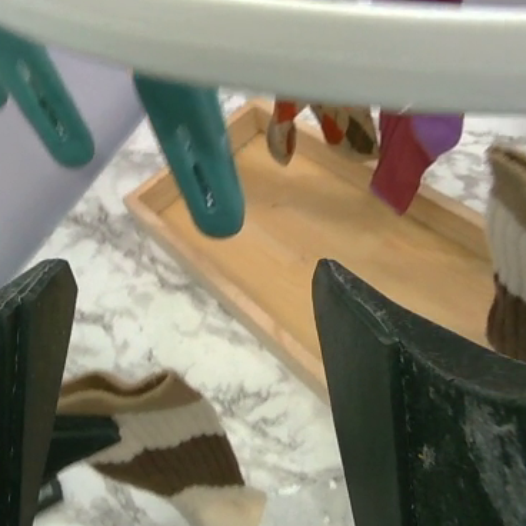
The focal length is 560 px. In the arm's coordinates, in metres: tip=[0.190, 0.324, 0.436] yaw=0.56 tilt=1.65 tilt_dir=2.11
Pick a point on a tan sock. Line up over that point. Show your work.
Tan sock: at (157, 449)
Spot straight below the gripper: below the picture
Error right in the picture ~ -0.061 m
Error up in the picture ~ 0.010 m
Picture right, in the arm's axes = (cos(yaw), sin(yaw)) = (cos(0.56), sin(0.56)) = (0.847, 0.531)
Picture up, in the arm's axes = (-sin(yaw), cos(yaw)) = (-0.531, 0.847)
Move = error right * picture right + error up * picture up = -0.061 * (0.847, 0.531) + 0.010 * (-0.531, 0.847) = (-0.057, -0.024) m
Goal = tip + move = (0.190, 0.324) + (-0.057, -0.024) = (0.133, 0.300) m
Distance to move = sqrt((-0.057)**2 + (-0.024)**2) = 0.062 m
Lined up before moving (within 0.02 m)? 0.062 >= 0.02, so no
